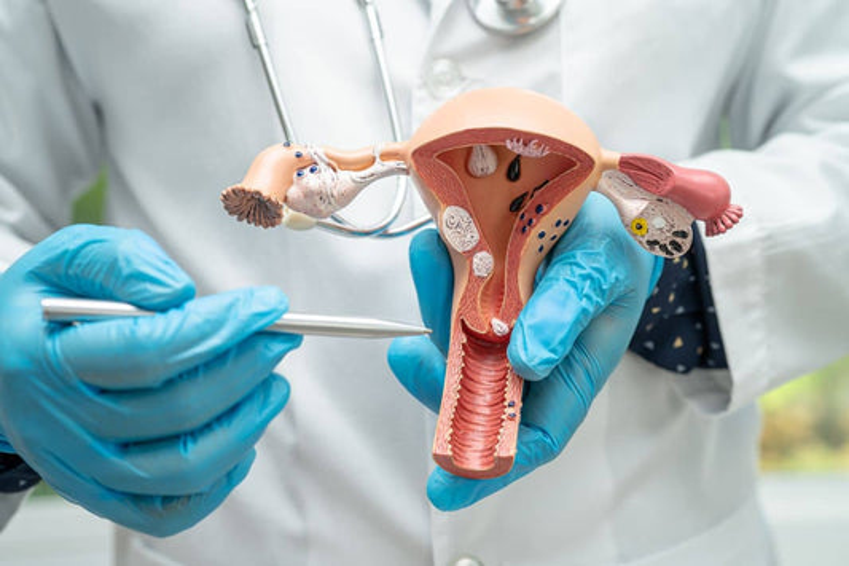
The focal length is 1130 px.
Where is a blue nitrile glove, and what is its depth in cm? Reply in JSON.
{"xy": [539, 340], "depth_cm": 40.2}
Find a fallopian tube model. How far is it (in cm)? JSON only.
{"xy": [489, 227], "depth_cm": 43.3}
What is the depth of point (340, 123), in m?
0.498
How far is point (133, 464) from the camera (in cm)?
41.1
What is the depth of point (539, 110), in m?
0.396
